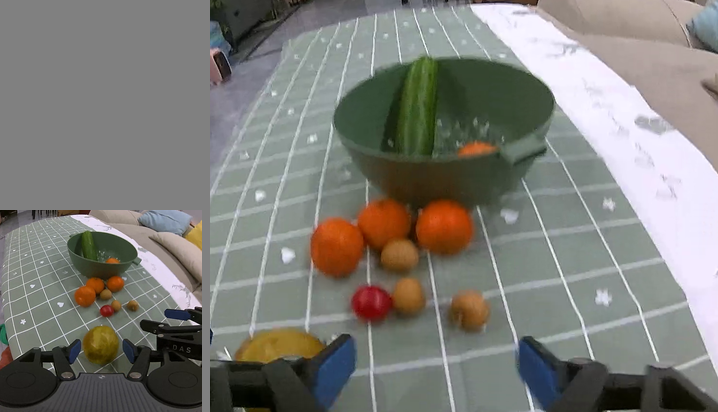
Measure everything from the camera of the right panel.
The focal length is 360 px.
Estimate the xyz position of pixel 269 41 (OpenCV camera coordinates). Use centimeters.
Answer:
(-147.4, -136.0, 234.6)

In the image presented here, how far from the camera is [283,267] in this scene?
28.0 centimetres

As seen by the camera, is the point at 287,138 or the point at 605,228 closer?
the point at 605,228

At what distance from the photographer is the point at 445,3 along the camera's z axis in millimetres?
2622

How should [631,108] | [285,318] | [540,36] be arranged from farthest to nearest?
1. [540,36]
2. [631,108]
3. [285,318]

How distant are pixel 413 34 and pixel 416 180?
21.99 inches

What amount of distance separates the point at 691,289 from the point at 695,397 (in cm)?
23.1

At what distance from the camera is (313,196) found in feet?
1.123

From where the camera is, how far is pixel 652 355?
0.215 m

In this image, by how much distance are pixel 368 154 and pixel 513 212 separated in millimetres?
134

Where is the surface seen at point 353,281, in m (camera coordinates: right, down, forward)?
(-0.086, 0.058, 0.268)

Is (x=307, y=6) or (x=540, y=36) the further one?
(x=307, y=6)

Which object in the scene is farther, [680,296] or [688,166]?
[688,166]

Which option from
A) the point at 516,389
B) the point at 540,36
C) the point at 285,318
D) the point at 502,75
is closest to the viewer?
the point at 516,389

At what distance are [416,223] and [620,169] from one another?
0.747ft

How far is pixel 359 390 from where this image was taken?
0.205 meters

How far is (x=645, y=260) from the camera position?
275 mm

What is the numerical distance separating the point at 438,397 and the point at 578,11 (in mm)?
895

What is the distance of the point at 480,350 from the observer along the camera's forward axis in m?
0.225

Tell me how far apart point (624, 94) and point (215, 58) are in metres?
2.213

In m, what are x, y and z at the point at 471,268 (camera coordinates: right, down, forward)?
(0.006, 0.047, 0.275)

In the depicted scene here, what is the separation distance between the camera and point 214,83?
5.961 feet

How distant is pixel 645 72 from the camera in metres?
0.561
